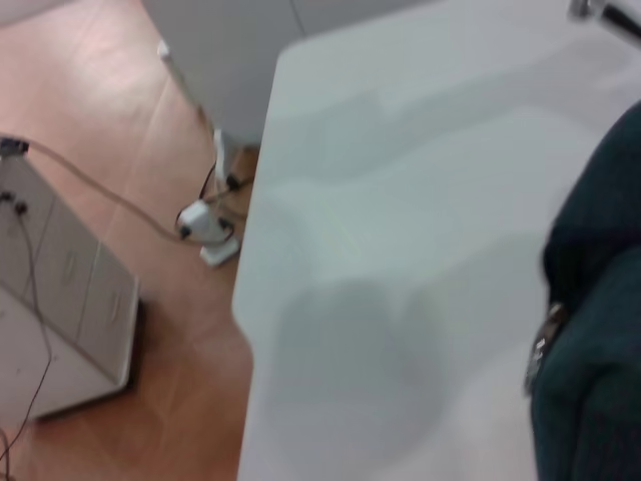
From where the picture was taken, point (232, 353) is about 1.60 m away.
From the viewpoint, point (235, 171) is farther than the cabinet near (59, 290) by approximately 0.63 m.
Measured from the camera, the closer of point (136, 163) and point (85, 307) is point (85, 307).
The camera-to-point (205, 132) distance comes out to 2.42 m.
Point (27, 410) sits 1.61 m from the camera.
